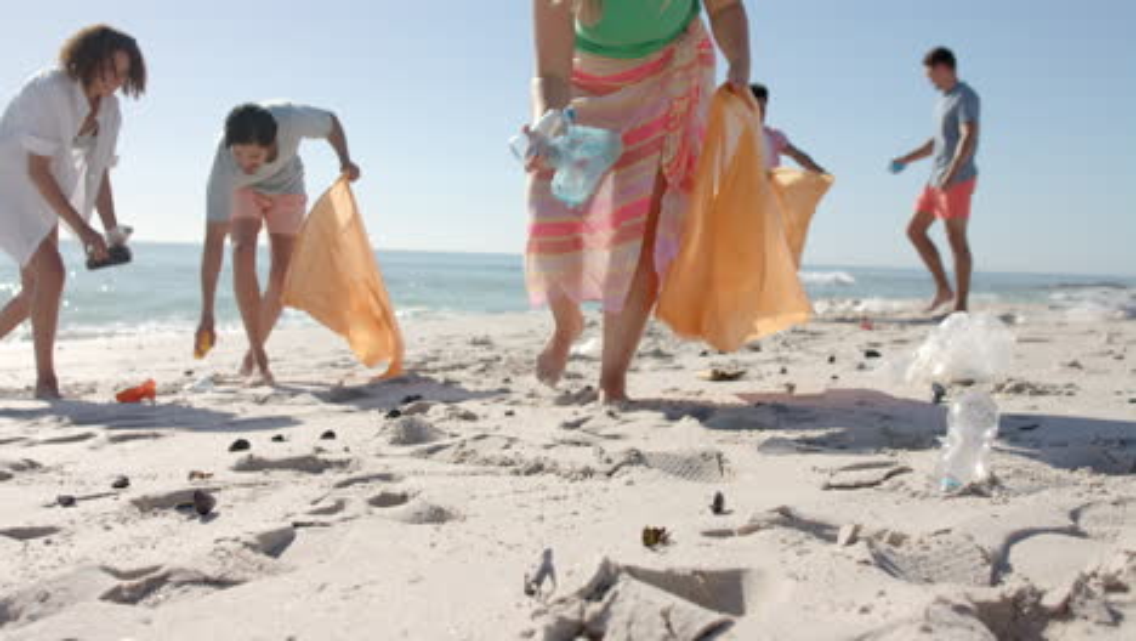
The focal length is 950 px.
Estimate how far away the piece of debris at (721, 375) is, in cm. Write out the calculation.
Edges: (701, 374), (745, 374)
True size ≈ 18.2 cm
Size in pixels = 745 − 701 = 44 px
Distance from the camera = focal length × true size ÷ size in pixels = 950 × 18.2 ÷ 44 = 393.0 cm
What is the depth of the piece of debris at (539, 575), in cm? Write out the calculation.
Edges: (543, 549), (543, 595)
True size ≈ 6.8 cm
Size in pixels = 595 − 549 = 46 px
Distance from the camera = focal length × true size ÷ size in pixels = 950 × 6.8 ÷ 46 = 140.4 cm
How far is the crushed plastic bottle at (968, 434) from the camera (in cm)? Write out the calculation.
Edges: (978, 389), (958, 490)
True size ≈ 22.5 cm
Size in pixels = √((978 − 958)² + (490 − 389)²) = 103 px
Distance from the camera = focal length × true size ÷ size in pixels = 950 × 22.5 ÷ 103 = 207.5 cm
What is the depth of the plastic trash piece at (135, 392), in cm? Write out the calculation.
Edges: (114, 396), (156, 388)
True size ≈ 16.6 cm
Size in pixels = √((156 − 114)² + (396 − 388)²) = 43 px
Distance from the camera = focal length × true size ÷ size in pixels = 950 × 16.6 ÷ 43 = 366.7 cm
